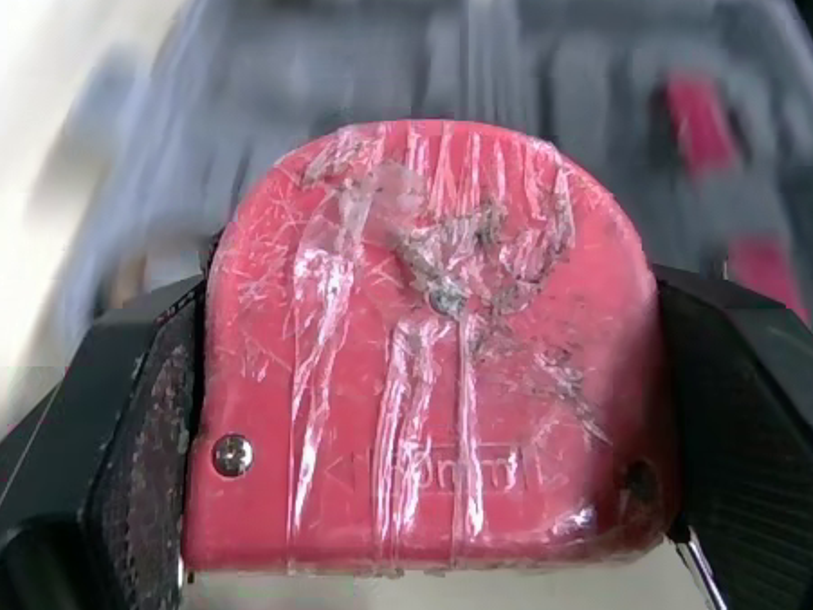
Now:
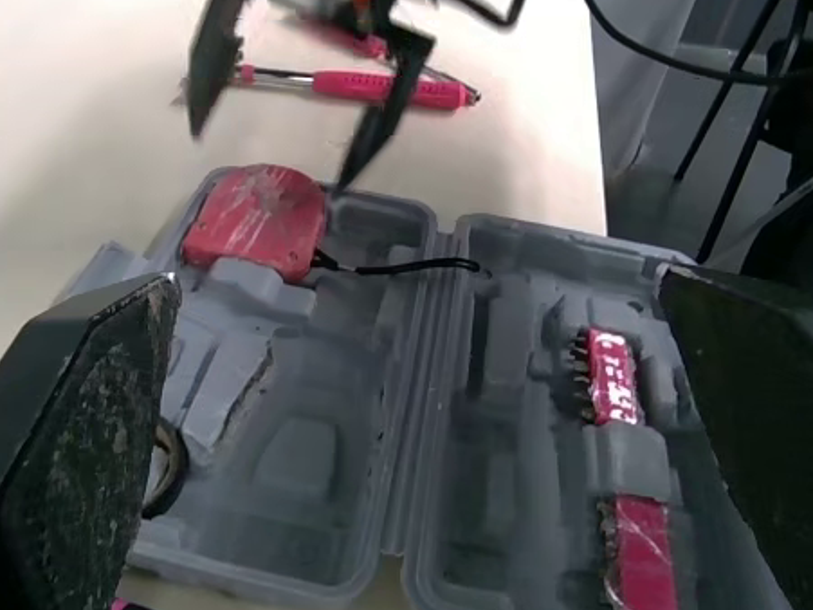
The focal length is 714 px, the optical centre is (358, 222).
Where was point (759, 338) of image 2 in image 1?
on the gripper
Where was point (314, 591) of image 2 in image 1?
hidden
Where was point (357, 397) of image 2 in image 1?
hidden
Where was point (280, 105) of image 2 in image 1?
out of view
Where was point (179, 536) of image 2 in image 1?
hidden
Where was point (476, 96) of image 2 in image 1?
out of view
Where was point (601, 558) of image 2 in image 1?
hidden
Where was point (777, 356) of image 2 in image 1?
on the gripper
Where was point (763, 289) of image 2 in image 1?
on the gripper
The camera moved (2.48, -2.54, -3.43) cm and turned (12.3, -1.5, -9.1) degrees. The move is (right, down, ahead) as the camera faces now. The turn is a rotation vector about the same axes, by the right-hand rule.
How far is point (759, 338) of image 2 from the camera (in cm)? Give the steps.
In image 1: it moves with the camera, so can't triangulate
Depth ≈ 7.8 cm
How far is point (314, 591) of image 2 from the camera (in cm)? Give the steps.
In image 1: hidden, so can't triangulate
Depth ≈ 21.2 cm
